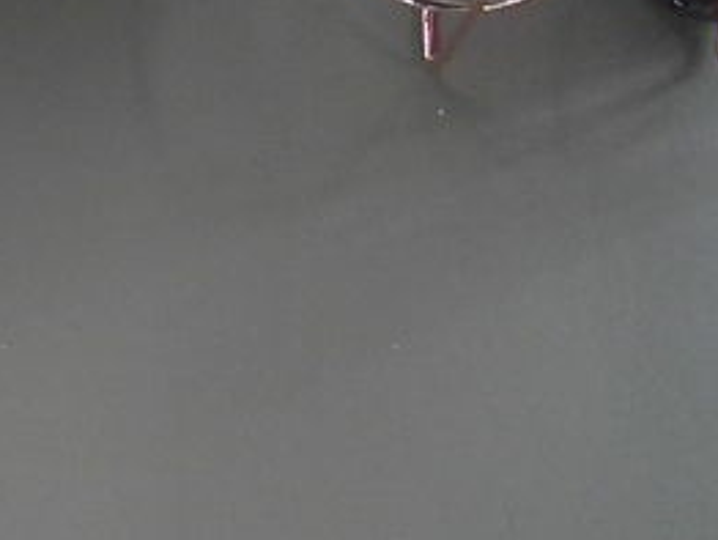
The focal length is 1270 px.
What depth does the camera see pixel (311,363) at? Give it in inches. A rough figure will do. 15 in
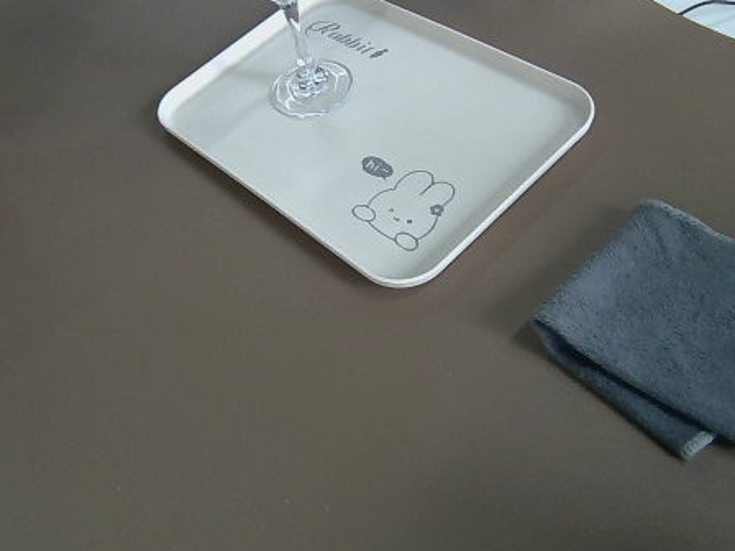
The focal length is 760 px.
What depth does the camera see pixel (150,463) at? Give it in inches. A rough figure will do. 18 in
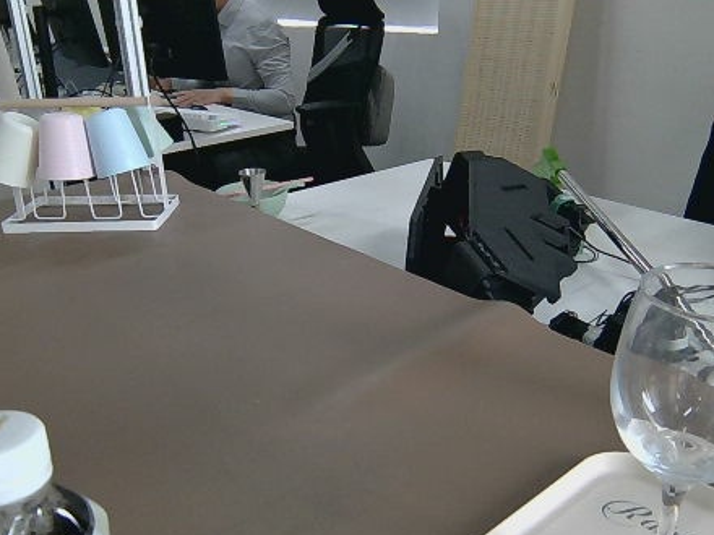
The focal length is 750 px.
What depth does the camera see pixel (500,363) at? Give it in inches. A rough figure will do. 27 in
